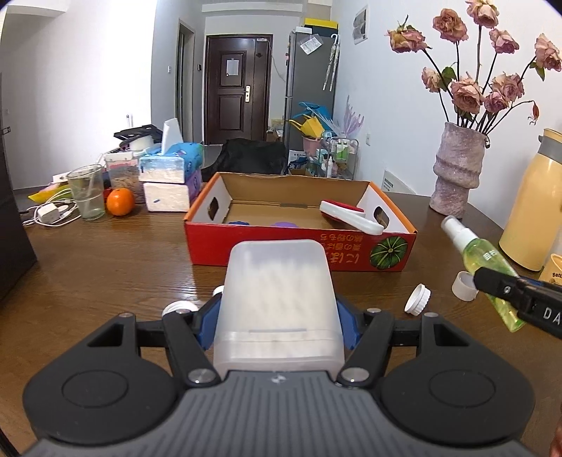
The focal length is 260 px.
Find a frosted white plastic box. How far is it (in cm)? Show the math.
Position in the image: (279, 299)
Endpoints: (219, 309), (337, 309)
Size in the image = 337 - 219 = 118 px
Physical size: about 5.0 cm
Depth = focal length * physical size / size in the image = 260 * 5.0 / 118 = 11.0 cm
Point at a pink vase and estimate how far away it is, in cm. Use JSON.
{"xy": [457, 172], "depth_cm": 52.8}
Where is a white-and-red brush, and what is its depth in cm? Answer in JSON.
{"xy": [351, 216], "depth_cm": 37.0}
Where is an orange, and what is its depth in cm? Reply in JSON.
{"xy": [120, 201], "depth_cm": 46.8}
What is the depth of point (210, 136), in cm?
452.8
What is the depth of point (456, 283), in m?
0.331
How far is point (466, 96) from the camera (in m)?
0.347
